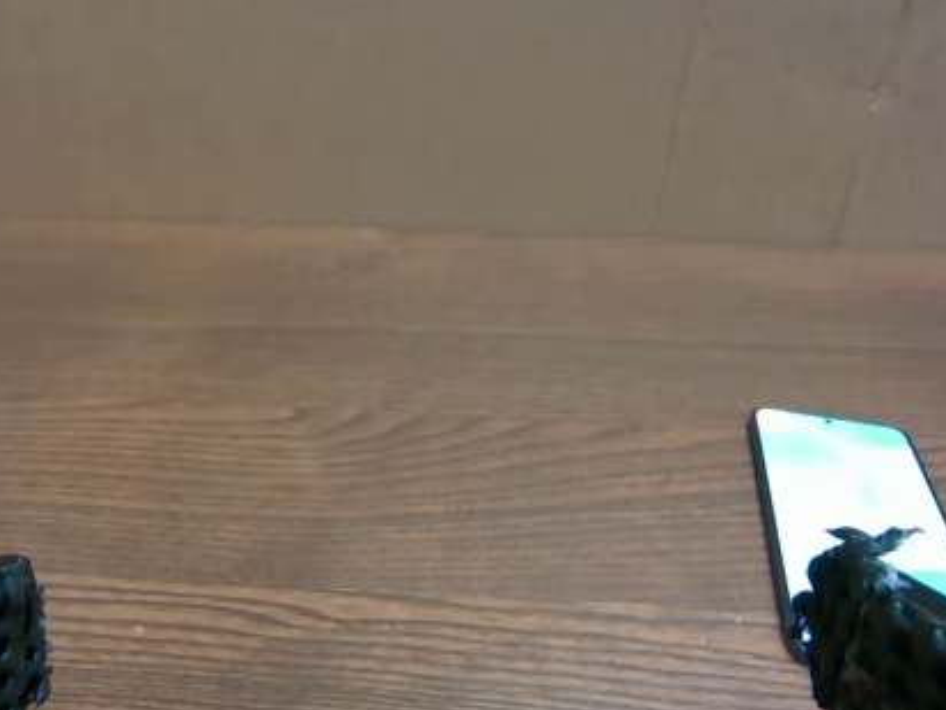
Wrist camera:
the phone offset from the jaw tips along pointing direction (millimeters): 220
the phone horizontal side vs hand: right
